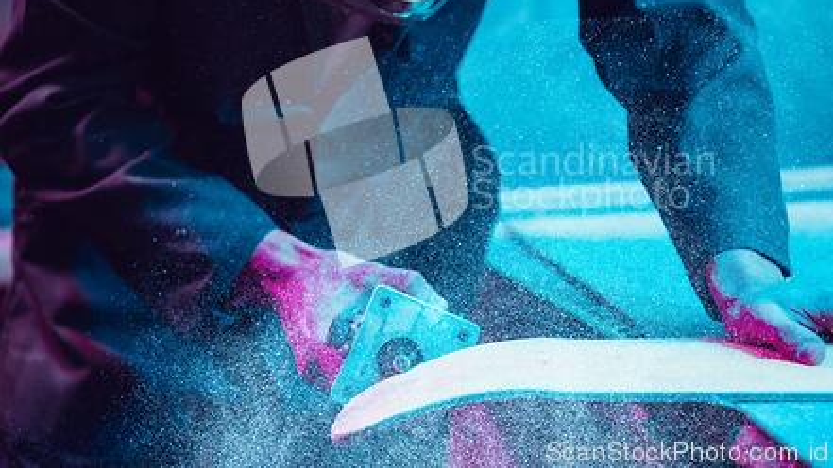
[request] If you measured straight from the metal tool @ (397,340) to the spot at pixel (410,148) with a ruler, what would you get? (Unit: centimeters) Tell me briefly.
[reply] Estimated: 21.6 cm.
[request] Find the depth of the spot at pixel (169,193). (Unit: centimeters) Tell me briefly.
[reply] 63.5 cm from the camera.
[request] The metal tool vs the spot at pixel (635,91), which is nearer the lens? Answer in a sentence.
[reply] That would be the metal tool.
[request] is the spot at pixel (274,195) closer than 200 cm to the camera
Return a boolean.
[reply] true
